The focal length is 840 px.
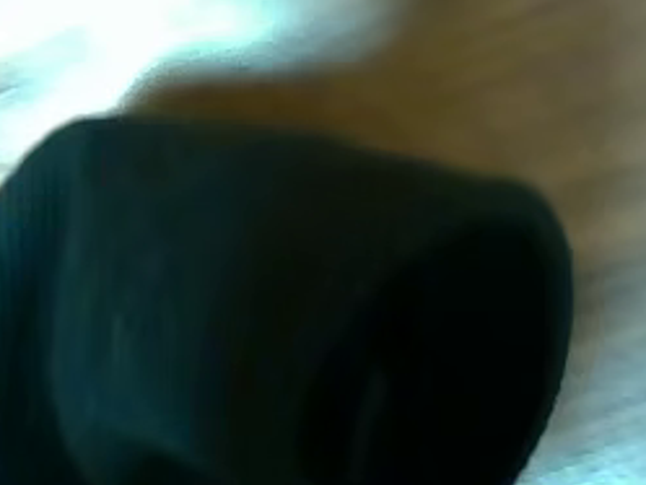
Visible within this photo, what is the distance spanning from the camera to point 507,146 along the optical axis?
0.274 ft

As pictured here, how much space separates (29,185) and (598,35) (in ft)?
0.192

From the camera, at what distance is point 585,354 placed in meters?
0.090

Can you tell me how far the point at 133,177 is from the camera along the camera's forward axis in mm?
87

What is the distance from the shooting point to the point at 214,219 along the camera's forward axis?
85mm

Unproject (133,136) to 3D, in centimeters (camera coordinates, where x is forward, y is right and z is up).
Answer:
(8.7, -2.0, 1.1)

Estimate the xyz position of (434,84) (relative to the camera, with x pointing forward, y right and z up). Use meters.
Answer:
(0.082, 0.010, 0.015)

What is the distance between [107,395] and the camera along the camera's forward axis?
0.293 ft

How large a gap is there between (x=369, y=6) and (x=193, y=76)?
0.018m

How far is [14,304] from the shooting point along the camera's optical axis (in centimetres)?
9.2

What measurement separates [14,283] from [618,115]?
0.065 metres

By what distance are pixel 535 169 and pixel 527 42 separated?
0.012 meters

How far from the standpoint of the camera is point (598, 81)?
0.263ft

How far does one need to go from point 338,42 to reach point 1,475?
6.3 cm

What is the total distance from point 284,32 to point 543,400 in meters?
0.048

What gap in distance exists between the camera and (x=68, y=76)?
83 mm

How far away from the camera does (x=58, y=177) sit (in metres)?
0.089

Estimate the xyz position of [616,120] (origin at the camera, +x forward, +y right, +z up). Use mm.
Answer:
(81, 27, 11)
